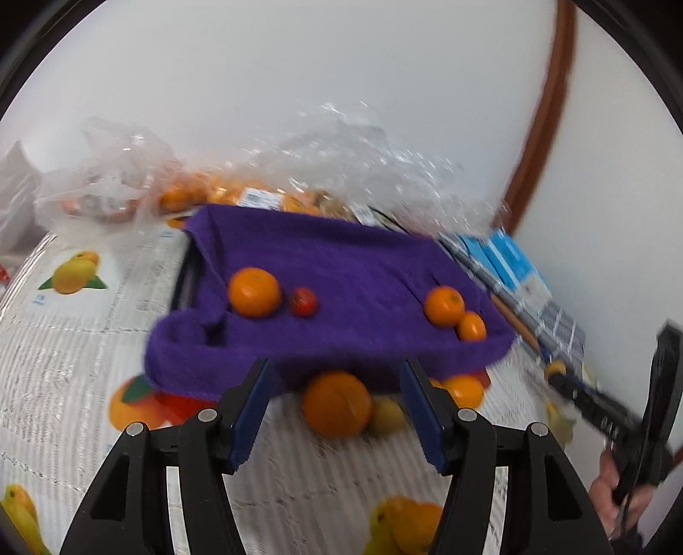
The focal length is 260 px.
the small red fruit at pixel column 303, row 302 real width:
22 mm
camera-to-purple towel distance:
308 mm
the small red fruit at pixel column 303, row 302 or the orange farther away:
The small red fruit
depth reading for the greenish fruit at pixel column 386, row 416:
151 mm
